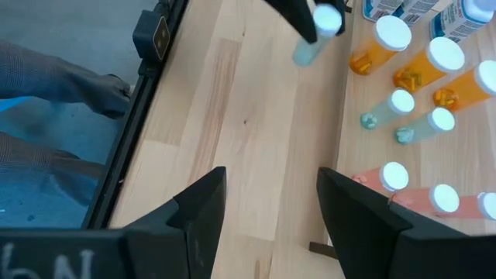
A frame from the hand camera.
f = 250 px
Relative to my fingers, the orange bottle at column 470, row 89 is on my right.
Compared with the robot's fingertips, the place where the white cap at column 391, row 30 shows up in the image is higher.
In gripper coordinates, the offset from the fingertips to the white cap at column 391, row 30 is 15.7 centimeters right, 7.3 centimeters up and 21.8 centimeters forward.
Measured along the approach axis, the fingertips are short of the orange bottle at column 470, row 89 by 21.1 centimeters.
